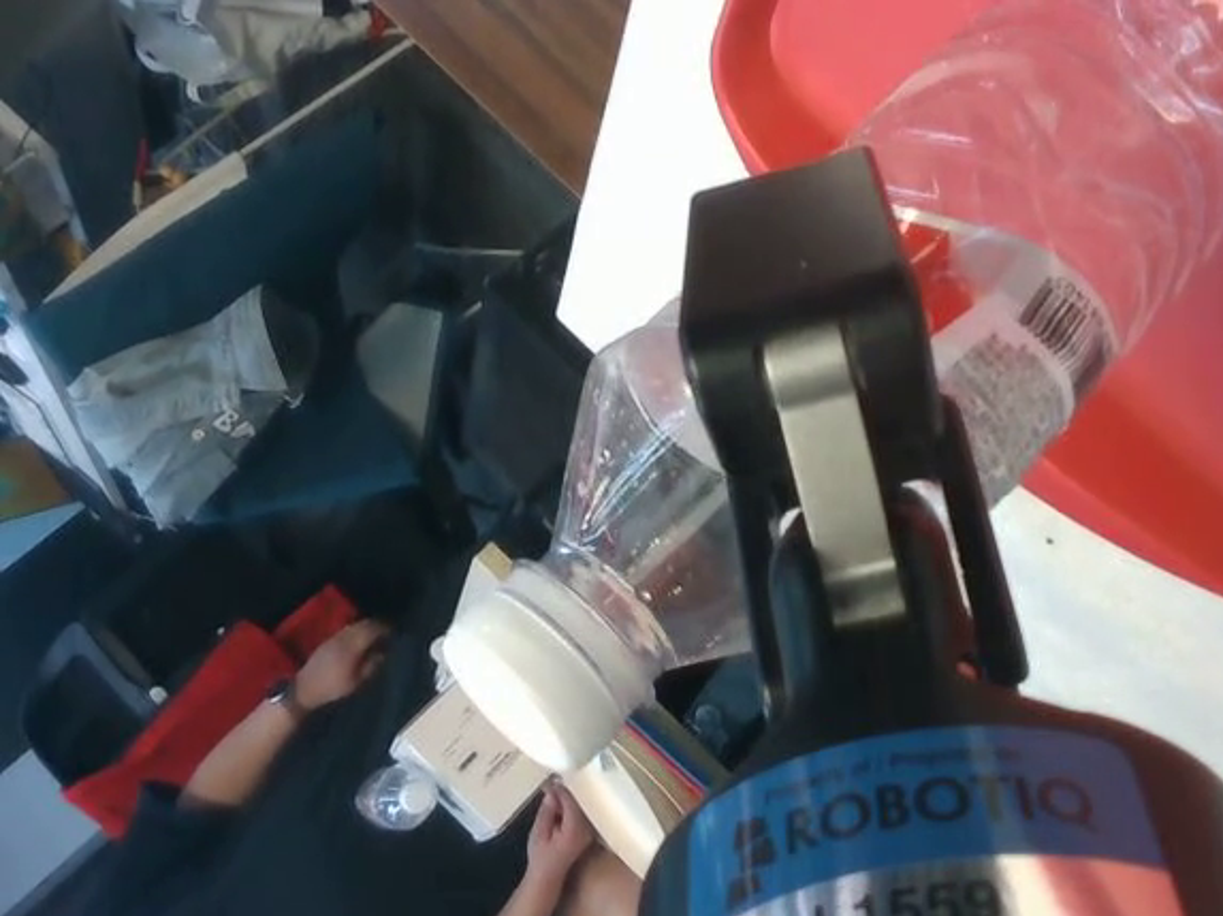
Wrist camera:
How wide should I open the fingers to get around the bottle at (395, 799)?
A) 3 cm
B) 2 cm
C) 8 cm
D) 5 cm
C
